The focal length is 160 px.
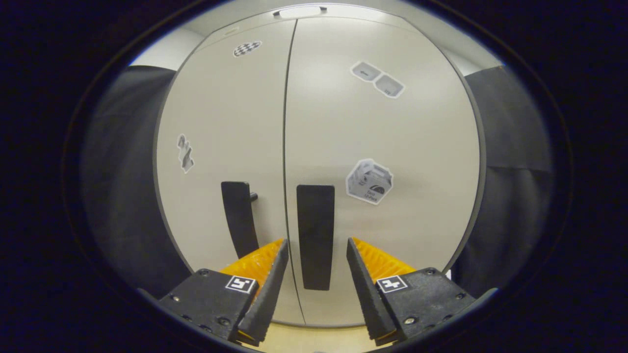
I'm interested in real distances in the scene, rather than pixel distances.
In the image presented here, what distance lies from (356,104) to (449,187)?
148 millimetres

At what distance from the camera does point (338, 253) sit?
6.29 inches

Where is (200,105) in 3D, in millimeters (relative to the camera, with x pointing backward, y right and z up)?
(-144, -152, 113)

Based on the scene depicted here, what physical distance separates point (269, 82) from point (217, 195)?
0.521ft

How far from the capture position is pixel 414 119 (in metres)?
0.13

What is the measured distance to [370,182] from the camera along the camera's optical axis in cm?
14.4

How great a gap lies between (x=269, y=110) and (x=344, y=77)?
0.09 m

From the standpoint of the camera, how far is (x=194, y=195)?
16.2cm

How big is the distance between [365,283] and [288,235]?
0.11 m

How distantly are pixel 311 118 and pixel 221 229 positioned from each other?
0.18m

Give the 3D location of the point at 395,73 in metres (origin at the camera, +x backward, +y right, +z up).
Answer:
(-0.122, 0.091, 0.138)

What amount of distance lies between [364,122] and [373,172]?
55 mm

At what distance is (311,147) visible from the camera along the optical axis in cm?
14.4

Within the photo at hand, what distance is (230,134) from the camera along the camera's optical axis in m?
0.15

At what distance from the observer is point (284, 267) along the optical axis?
0.12m

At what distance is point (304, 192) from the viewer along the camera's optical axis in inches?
5.50

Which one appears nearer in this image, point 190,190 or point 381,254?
point 381,254

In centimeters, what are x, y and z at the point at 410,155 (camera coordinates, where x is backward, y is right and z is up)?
(-13.5, 9.6, 2.8)

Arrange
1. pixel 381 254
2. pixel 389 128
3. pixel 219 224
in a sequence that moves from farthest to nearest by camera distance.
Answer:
pixel 219 224 > pixel 389 128 > pixel 381 254

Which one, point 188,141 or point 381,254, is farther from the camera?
point 188,141

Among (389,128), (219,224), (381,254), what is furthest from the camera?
(219,224)

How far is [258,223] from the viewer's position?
6.33 inches
